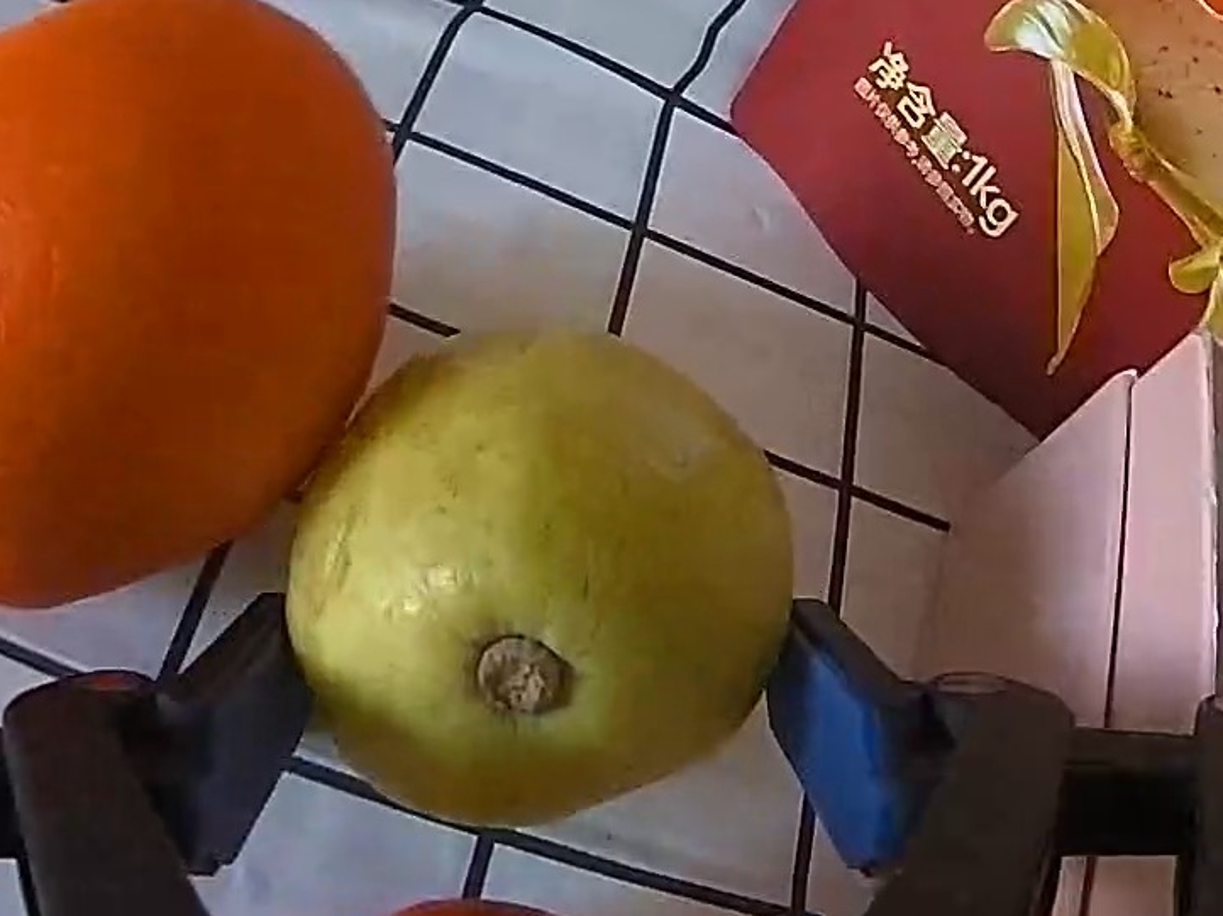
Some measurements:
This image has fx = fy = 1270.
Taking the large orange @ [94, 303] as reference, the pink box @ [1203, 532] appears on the right side in the photo.
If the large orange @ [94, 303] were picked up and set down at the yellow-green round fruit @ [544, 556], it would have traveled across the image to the right.
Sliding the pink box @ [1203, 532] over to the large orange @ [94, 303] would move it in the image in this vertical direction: up.
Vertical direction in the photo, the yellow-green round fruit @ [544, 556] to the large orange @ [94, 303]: up.
